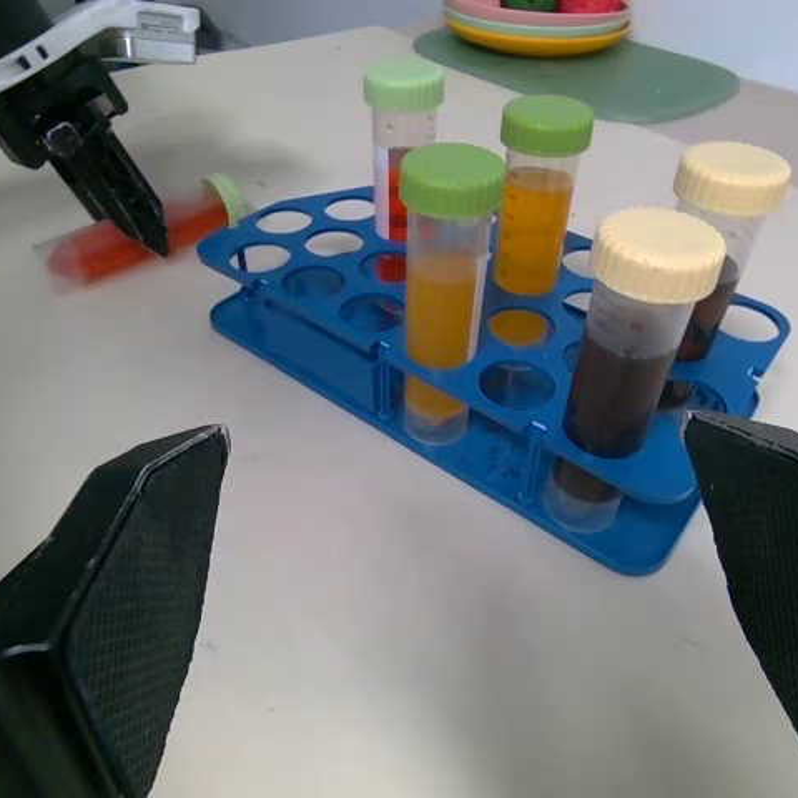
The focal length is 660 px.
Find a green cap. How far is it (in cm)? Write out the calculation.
Pixel: (449, 182)
Edge pixels: (401, 181), (502, 181)
Apparent size = 502 - 401 = 101 px
True size ≈ 3.1 cm
Distance = focal length · true size / apparent size = 660 · 3.1 / 101 = 20.3 cm
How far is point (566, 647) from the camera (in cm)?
20.9
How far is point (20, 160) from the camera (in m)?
0.319
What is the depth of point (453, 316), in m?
0.230
